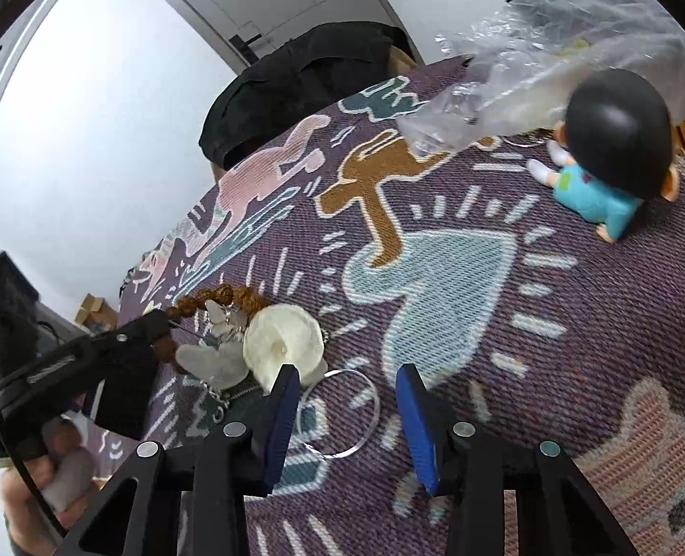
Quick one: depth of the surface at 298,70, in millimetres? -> 494
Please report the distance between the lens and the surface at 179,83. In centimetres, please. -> 115.1
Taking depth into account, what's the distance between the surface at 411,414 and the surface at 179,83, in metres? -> 1.748
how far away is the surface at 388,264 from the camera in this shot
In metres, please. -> 0.189
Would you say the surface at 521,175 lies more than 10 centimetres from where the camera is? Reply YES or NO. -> YES
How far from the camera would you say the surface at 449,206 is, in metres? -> 0.190
